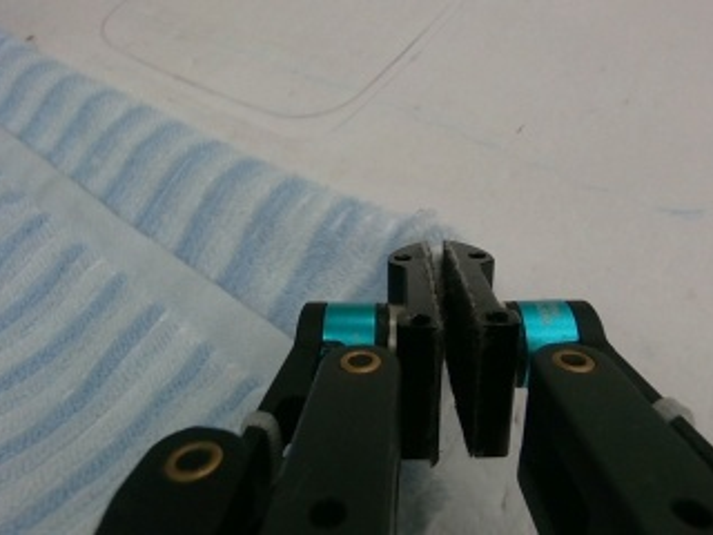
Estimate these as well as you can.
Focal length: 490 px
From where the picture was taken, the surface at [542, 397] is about 6.3 centimeters away.
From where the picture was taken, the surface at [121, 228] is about 16.2 centimeters away.
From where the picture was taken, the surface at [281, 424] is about 6.8 centimeters away.
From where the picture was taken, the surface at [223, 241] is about 15.2 centimeters away.
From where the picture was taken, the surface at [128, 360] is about 12.3 centimeters away.
